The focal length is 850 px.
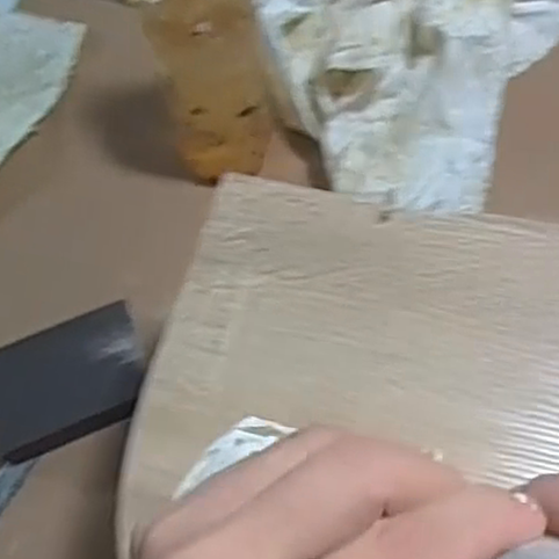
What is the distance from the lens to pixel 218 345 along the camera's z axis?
0.361 metres

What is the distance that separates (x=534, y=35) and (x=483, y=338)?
0.381 meters

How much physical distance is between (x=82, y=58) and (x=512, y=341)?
1.526ft

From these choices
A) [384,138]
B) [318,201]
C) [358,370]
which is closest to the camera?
[358,370]

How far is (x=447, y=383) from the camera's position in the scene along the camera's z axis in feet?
1.123

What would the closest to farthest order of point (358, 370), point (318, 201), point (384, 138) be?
point (358, 370) < point (318, 201) < point (384, 138)

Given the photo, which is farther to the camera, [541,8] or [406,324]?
[541,8]

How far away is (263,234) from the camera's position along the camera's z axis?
0.384m

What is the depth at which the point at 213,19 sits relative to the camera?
1.599 ft

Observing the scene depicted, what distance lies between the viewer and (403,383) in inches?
13.56

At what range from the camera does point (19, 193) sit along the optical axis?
619 mm

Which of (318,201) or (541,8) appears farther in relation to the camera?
(541,8)

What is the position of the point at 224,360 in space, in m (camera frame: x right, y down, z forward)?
(-0.021, 0.034, 0.358)

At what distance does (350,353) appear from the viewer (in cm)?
35.4

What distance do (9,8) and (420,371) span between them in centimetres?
52.0

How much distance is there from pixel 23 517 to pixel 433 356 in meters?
0.305

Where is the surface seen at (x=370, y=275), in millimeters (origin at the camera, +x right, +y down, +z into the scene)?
(41, -2, 368)

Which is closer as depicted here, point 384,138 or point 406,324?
point 406,324

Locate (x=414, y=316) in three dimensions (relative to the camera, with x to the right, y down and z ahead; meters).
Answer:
(0.058, 0.016, 0.357)

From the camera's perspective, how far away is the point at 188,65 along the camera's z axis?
512 millimetres

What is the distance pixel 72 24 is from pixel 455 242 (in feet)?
1.494

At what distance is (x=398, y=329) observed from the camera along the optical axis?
13.97 inches

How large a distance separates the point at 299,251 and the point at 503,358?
0.101 metres
